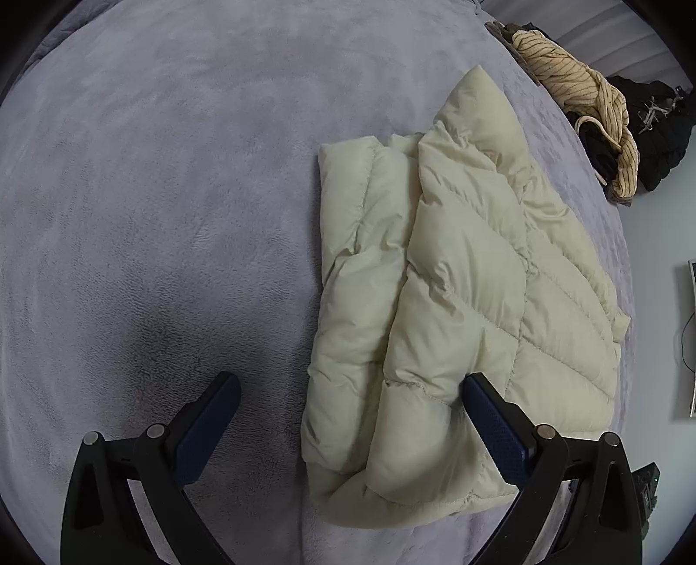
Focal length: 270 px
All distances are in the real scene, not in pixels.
Prompt: Give an estimate of the distance between the point at column 269, row 414 and the point at column 419, row 393. Reply in plain English.
Response: It's about 6.8 cm.

Prompt: How far does the camera sit from the point at column 419, row 393? Reply in plain English.
Response: It's 9.6 cm away.

Prompt: Is it more than 31 cm from the camera to the point at column 273, row 206? Yes or no?
Response: No

